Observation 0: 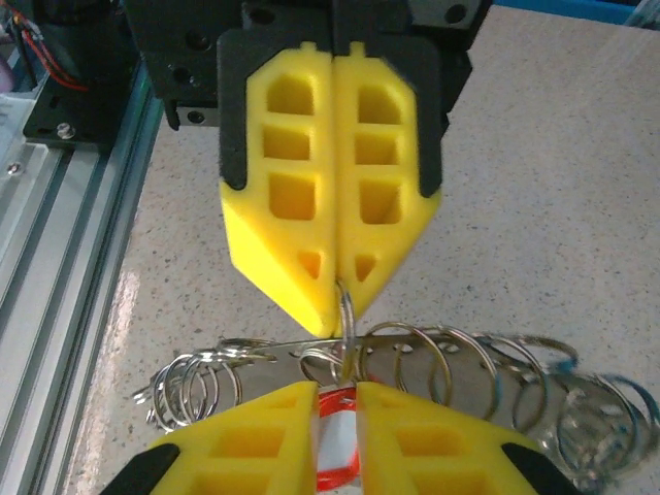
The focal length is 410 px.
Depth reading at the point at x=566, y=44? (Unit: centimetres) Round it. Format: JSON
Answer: {"answer_cm": 56}
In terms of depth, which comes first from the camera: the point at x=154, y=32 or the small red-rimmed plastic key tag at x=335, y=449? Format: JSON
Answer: {"answer": "point at x=154, y=32"}
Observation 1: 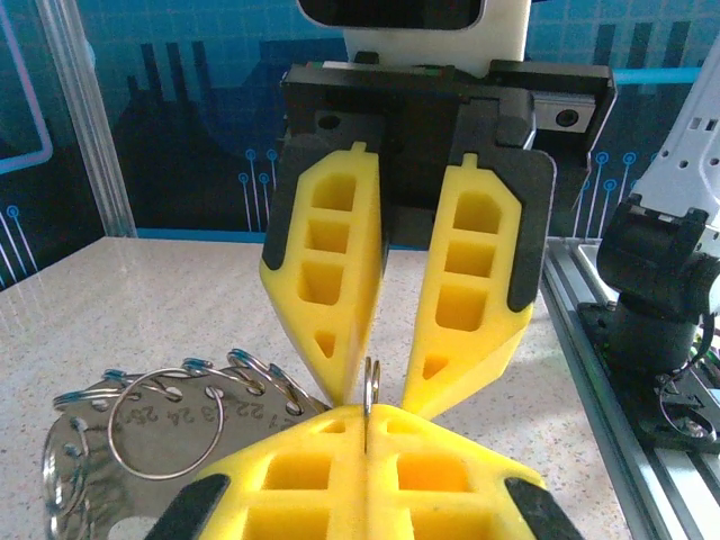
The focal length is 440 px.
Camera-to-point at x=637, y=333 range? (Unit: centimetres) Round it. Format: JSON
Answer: {"answer_cm": 37}
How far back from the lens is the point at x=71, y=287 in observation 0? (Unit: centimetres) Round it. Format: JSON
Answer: {"answer_cm": 29}
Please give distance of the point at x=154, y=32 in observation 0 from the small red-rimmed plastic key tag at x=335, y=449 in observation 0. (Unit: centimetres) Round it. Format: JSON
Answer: {"answer_cm": 25}
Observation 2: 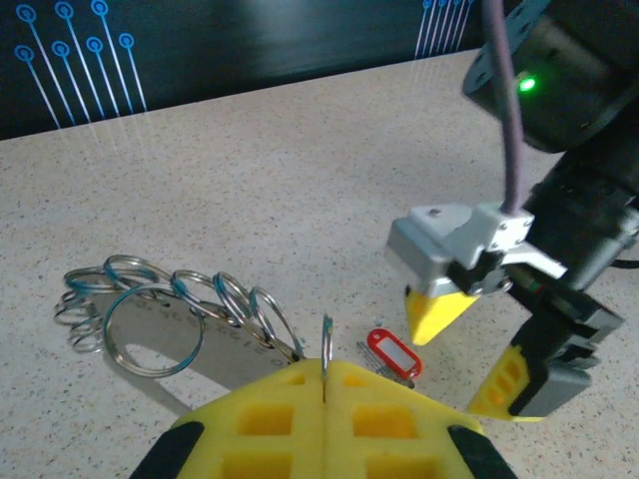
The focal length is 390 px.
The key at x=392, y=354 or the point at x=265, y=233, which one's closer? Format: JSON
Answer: {"answer": "key at x=392, y=354"}
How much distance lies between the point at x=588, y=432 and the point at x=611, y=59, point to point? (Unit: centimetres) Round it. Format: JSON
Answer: {"answer_cm": 25}
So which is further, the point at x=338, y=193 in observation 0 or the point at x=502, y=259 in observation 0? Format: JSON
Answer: {"answer": "point at x=502, y=259 in observation 0"}
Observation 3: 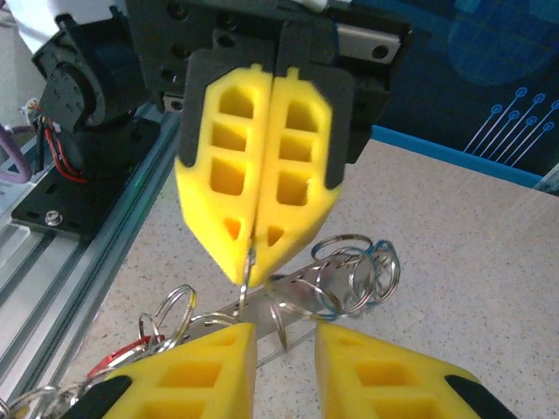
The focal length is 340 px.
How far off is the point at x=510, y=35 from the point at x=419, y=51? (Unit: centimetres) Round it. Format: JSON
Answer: {"answer_cm": 14}
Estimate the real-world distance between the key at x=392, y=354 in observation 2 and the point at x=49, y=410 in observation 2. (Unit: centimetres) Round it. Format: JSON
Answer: {"answer_cm": 24}
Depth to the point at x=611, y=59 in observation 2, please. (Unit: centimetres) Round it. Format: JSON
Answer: {"answer_cm": 17}
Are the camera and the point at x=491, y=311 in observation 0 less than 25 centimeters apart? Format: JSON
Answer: {"answer": false}
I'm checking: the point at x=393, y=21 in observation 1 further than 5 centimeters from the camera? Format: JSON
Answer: {"answer": true}
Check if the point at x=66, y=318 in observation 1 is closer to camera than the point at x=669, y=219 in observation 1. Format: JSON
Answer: {"answer": false}
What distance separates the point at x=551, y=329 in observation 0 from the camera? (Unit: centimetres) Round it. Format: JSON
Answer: {"answer_cm": 34}
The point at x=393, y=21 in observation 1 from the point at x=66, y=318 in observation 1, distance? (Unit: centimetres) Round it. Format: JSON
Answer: {"answer_cm": 55}
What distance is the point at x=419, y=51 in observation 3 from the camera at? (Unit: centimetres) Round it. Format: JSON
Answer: {"answer_cm": 57}
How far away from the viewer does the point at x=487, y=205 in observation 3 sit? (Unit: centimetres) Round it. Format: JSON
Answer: {"answer_cm": 55}
